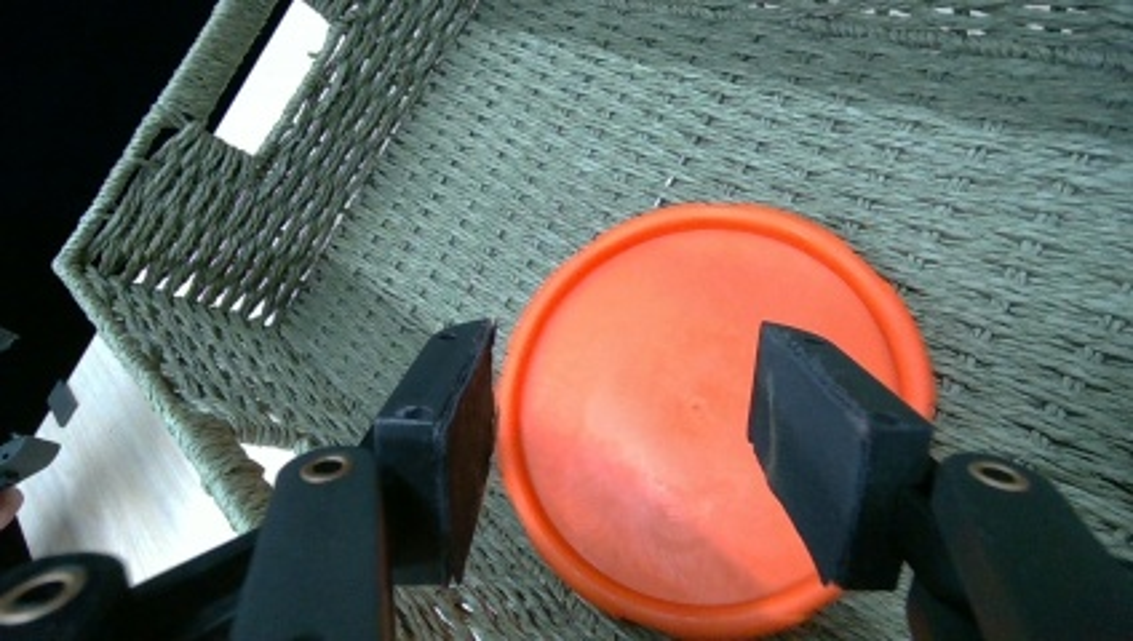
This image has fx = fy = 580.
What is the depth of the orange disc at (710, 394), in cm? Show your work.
True size ~ 14.8 cm
Edges: (602, 606), (801, 219)
Size in pixels = sqrt((801 - 602)**2 + (606 - 219)**2) = 435 px
Distance from the camera = focal length * true size / size in pixels = 580 * 14.8 / 435 = 19.7 cm
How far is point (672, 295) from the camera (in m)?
0.219
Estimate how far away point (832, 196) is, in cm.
22.0
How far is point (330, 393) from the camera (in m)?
0.300
